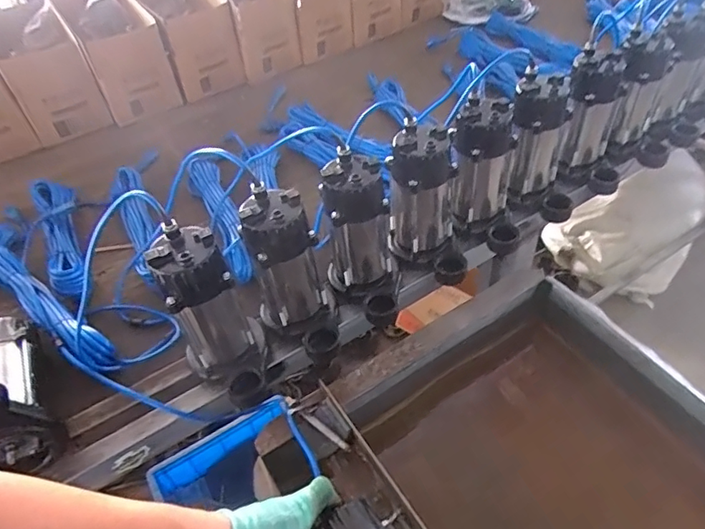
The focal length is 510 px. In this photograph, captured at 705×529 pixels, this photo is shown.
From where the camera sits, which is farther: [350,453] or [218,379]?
[218,379]

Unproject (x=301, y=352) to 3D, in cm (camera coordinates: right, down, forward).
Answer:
(-7.8, 13.7, 79.6)

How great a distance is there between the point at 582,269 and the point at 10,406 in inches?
65.16

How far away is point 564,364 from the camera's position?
2.574 ft

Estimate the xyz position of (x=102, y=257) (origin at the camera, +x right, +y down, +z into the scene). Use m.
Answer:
(-0.471, -0.013, 0.968)

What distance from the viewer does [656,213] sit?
5.771 feet

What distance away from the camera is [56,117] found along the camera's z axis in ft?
4.13

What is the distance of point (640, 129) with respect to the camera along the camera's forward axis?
1.01 meters

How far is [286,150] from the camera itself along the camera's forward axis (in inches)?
43.28

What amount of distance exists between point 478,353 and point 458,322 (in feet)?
0.32

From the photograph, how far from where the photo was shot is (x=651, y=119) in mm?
1031

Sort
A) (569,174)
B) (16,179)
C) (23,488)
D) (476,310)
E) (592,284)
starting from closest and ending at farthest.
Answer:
1. (23,488)
2. (476,310)
3. (569,174)
4. (16,179)
5. (592,284)

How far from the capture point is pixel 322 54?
4.587ft

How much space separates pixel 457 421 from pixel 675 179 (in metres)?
1.56

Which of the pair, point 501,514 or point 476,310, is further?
point 476,310

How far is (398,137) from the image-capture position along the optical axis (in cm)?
78.4

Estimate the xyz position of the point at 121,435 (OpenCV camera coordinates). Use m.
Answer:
(-0.324, 0.240, 0.720)

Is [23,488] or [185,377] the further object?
[185,377]

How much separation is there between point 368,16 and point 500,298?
0.94 metres

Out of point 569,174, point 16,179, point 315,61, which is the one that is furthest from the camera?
point 315,61

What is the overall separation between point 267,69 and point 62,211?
620 millimetres

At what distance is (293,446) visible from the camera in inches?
46.97

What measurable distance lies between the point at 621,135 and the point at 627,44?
0.551 feet
